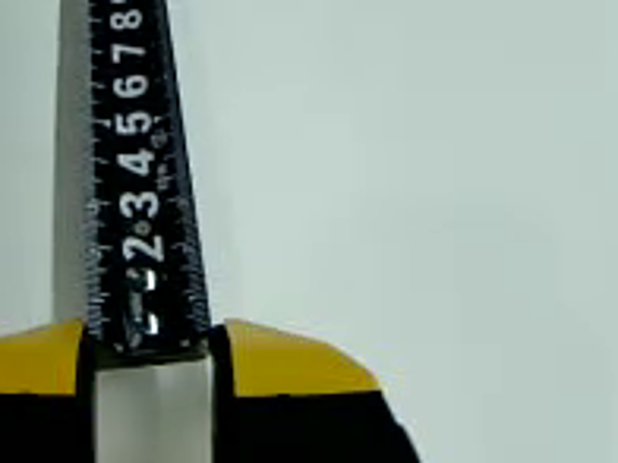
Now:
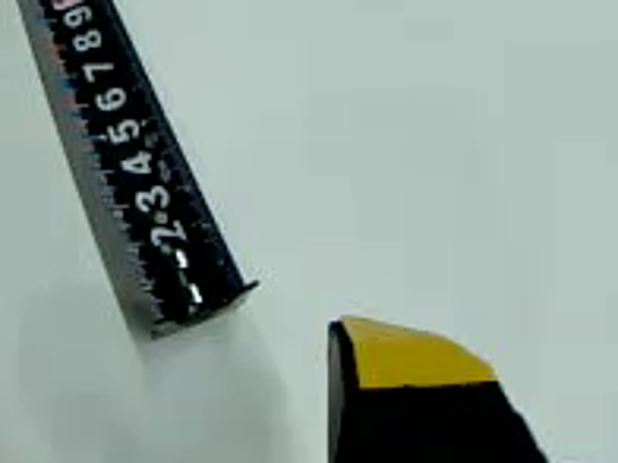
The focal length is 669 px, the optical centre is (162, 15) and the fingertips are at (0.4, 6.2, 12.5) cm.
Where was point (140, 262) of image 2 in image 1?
[98, 269]
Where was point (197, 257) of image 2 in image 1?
[166, 283]
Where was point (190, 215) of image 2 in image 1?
[174, 234]
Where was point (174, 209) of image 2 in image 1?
[160, 223]
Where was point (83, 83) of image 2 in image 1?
[106, 62]
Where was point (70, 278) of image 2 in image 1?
[18, 264]
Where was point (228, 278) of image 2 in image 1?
[192, 316]
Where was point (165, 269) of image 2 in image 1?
[123, 285]
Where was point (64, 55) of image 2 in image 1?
[96, 28]
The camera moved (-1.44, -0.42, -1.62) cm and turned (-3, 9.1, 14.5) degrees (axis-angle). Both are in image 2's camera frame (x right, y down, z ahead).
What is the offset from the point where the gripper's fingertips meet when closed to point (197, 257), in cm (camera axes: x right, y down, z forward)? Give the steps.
In image 1: (166, 283)
Lens distortion: significant, but it mostly cancels in the depth
Corrected for the turn = (166, 283) rotated by (3, -9.1, -14.5) degrees = (123, 248)
Disparity in x = 123 - 197 = -74 px
Pixels from centre = 123 - 162 = -39 px
Depth = (focal length × move right - pixels from centre × move ahead) / disparity = (669 × (-1.44) - (-39) × (-1.62)) / (-74) = (-963.36 - 63.18) / (-74) = -1026.54 / (-74) = 13.9 cm
Right of the camera ≈ 0.8 cm
Down from the camera ≈ 5.3 cm
From the fingertips = (right, down, depth) - fingertips = (0.8, 5.3, 13.9) - (0.4, 6.2, 12.5) = (0.4, -0.9, 1.4) cm
Between the fingers? maybe
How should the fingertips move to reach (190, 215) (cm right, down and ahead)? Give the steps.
In image 1: (174, 234)
Lens distortion: small
Corrected for the turn = (174, 234) rotated by (3, -9.1, -14.5) degrees = (119, 200)
Disparity in x = 119 - 190 = -71 px
Pixels from centre = 119 - 162 = -43 px
Depth = (focal length × move right - pixels from centre × move ahead) / disparity = (669 × (-1.44) - (-43) × (-1.62)) / (-71) = (-963.36 - 69.66) / (-71) = -1033.02 / (-71) = 14.5 cm
Right of the camera ≈ 0.6 cm
Down from the camera ≈ 4.5 cm
From the fingertips = (right, down, depth) - fingertips = (0.6, 4.5, 14.5) - (0.4, 6.2, 12.5) = (0.2, -1.7, 2.0) cm
Between the fingers? no
